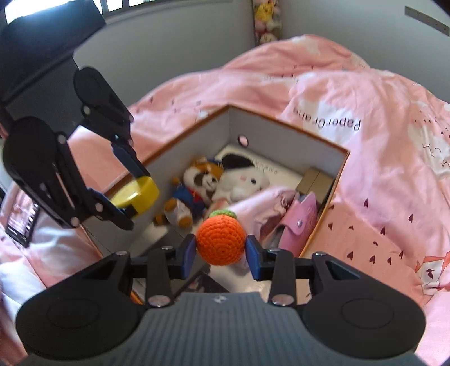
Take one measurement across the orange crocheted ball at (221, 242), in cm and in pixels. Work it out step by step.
Physical span: about 3.4 cm
Edge pixels: (219, 215), (223, 265)
Span in the image = sqrt((223 - 219)^2 + (265 - 215)^2) = 50 px
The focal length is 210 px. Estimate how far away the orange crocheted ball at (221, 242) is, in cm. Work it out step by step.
Distance from the camera = focal length * physical span / span in the image = 210 * 3.4 / 50 = 14.3 cm
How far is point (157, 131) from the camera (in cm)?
38.1
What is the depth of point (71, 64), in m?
0.12
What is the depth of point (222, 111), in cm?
34.1
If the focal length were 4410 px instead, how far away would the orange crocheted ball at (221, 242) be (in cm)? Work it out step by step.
Distance from the camera = focal length * physical span / span in the image = 4410 * 3.4 / 50 = 299.9 cm
